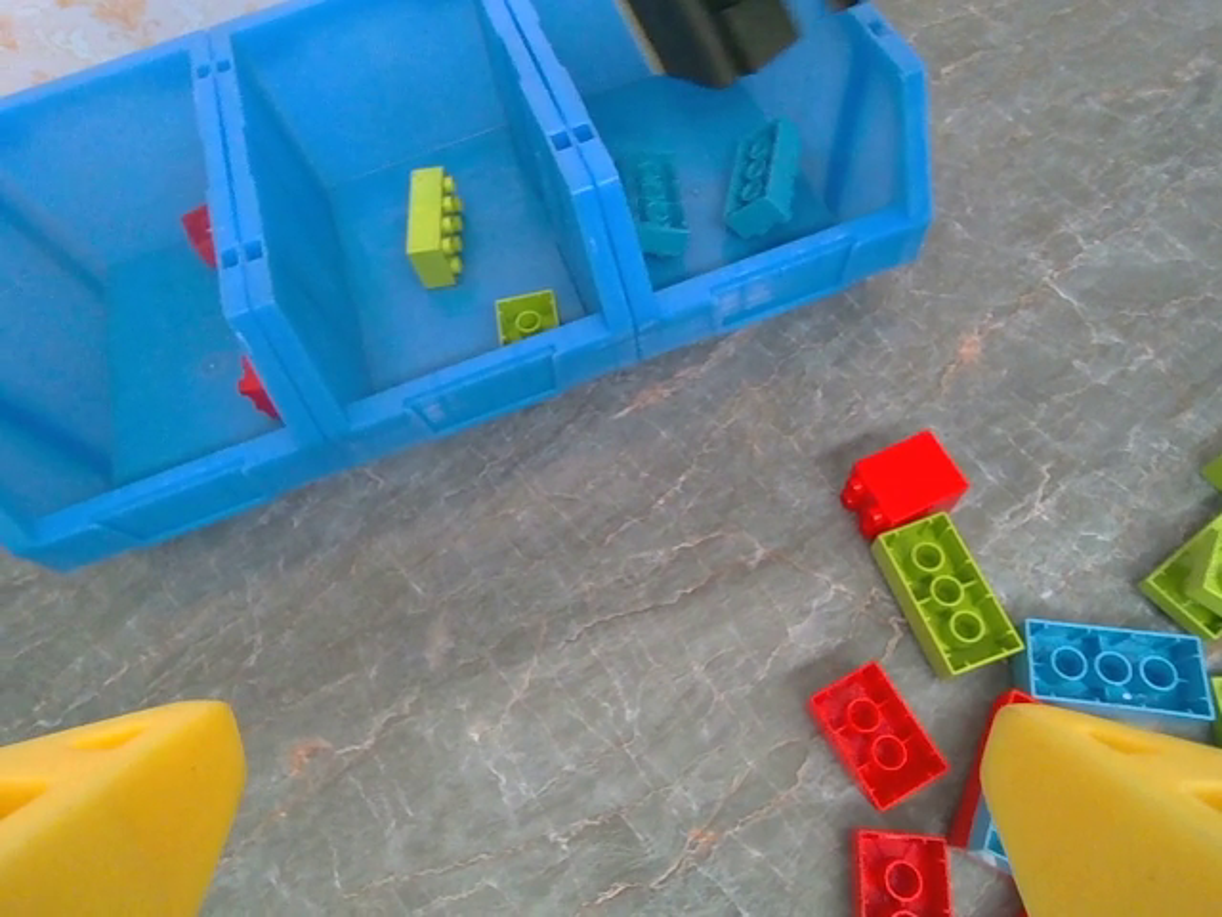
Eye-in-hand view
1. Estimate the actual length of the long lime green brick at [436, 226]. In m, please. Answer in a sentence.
It's about 0.072 m long.
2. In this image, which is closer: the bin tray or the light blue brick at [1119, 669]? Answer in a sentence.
The light blue brick is closer to the camera.
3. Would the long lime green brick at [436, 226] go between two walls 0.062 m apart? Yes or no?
Yes
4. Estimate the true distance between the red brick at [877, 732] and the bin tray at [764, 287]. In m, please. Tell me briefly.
0.205 m
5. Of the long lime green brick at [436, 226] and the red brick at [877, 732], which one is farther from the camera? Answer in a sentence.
It's the long lime green brick.
